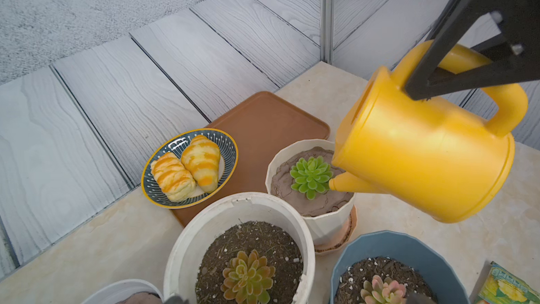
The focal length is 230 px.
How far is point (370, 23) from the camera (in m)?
0.65
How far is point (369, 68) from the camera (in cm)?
70.6
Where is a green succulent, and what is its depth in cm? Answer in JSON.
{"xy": [310, 173], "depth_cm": 33.0}
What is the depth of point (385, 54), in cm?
65.4
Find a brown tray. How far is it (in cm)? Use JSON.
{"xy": [266, 119], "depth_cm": 59.8}
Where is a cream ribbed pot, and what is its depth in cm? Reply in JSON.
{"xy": [324, 227], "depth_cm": 32.0}
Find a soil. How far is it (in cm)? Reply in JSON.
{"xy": [309, 205], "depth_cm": 32.0}
